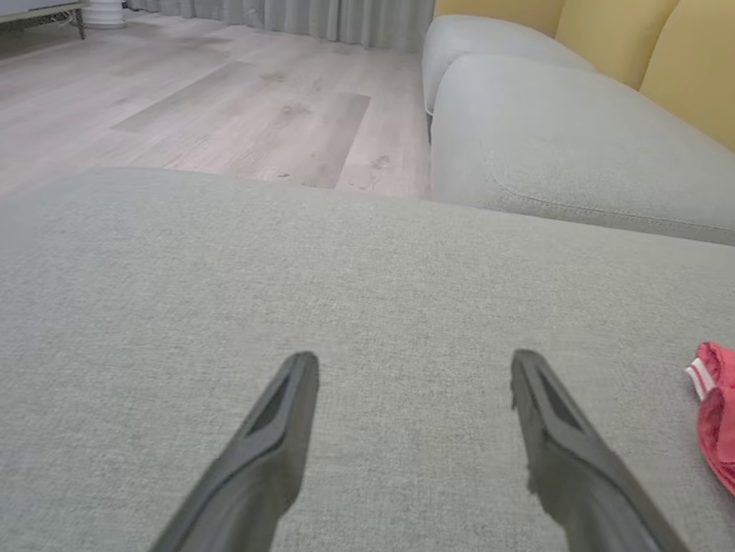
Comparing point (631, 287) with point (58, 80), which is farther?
point (58, 80)

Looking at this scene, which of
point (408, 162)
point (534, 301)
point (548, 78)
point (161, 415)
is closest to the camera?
point (161, 415)

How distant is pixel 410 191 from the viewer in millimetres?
1452

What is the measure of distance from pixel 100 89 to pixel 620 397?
2.17 m

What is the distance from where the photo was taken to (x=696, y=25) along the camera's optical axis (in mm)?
1236

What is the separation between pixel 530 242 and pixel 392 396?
0.727ft

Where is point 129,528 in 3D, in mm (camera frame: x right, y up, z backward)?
(-92, -97, -186)

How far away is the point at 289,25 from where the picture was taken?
3559 millimetres

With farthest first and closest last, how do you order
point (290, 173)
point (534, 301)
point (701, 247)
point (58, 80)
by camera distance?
point (58, 80) → point (290, 173) → point (701, 247) → point (534, 301)

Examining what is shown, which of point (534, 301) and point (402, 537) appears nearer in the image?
point (402, 537)

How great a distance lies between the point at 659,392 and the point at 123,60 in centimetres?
267.7

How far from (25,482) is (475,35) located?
200.2 cm

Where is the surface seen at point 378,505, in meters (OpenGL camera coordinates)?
(0.004, -0.096, -0.198)

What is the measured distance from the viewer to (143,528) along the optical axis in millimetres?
187

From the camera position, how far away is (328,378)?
252mm

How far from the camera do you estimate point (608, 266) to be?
1.232 ft

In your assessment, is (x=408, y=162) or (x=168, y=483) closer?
(x=168, y=483)

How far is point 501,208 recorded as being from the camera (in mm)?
655

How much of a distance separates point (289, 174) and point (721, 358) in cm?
131.7

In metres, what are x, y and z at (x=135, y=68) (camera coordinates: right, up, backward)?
(-0.999, 0.896, -2.297)

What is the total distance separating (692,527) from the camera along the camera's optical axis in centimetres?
19.4

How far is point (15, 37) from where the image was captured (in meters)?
2.53

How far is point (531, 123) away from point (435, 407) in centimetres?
69.7
